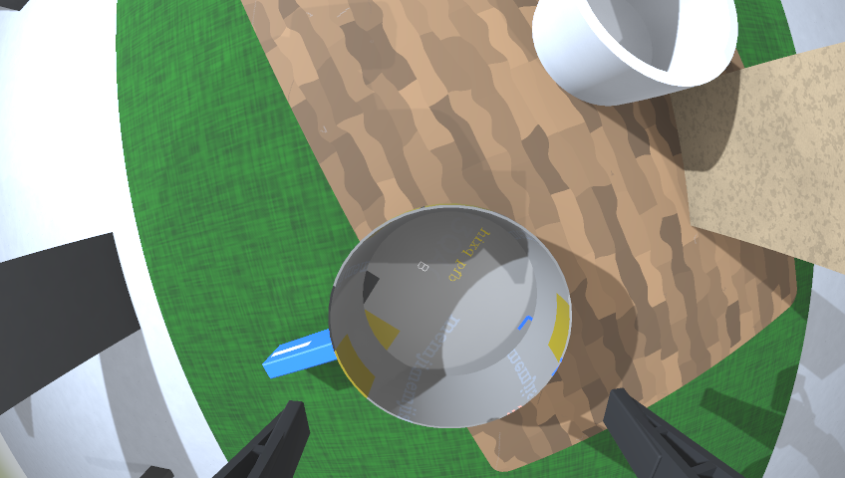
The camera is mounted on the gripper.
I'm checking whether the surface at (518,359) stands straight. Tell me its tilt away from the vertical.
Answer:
14°.
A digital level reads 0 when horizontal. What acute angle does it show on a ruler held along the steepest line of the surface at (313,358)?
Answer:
0°.
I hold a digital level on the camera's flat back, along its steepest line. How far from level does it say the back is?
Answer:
11°.
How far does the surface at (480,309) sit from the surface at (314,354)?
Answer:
93 millimetres.
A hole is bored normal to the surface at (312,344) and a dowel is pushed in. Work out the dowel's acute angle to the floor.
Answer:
1°.
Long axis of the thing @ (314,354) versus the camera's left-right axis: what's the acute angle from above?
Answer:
23°.
